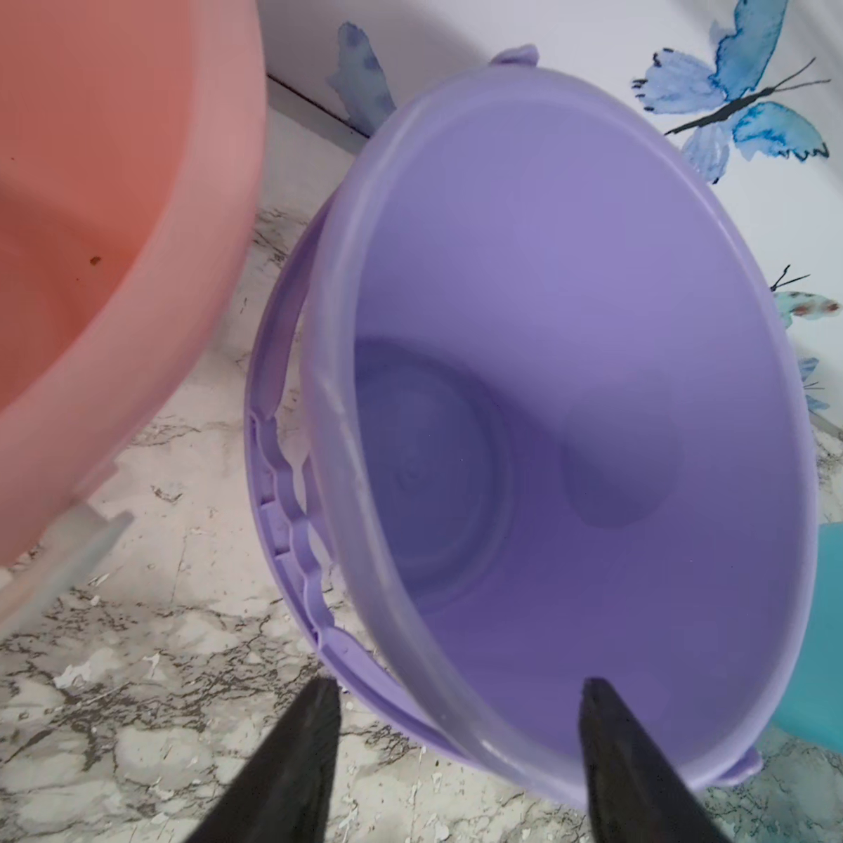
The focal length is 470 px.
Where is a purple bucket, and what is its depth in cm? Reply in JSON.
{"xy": [560, 472], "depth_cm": 27.7}
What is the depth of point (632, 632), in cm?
19.7
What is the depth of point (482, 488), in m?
0.31
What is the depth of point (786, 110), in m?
0.28
